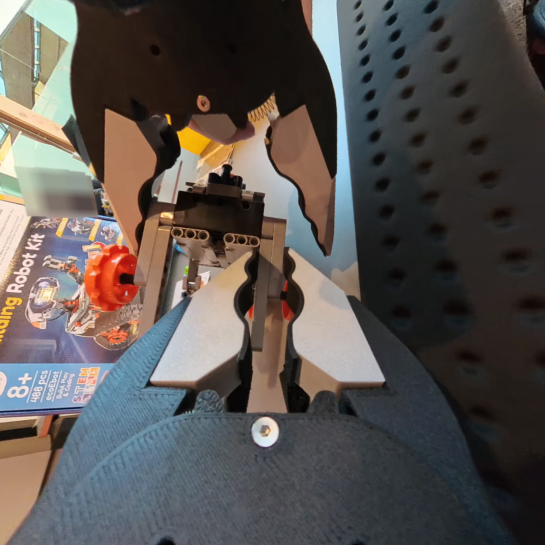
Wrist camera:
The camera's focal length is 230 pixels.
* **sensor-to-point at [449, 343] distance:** 108 mm.
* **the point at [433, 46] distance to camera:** 153 mm.
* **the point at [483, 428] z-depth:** 93 mm.
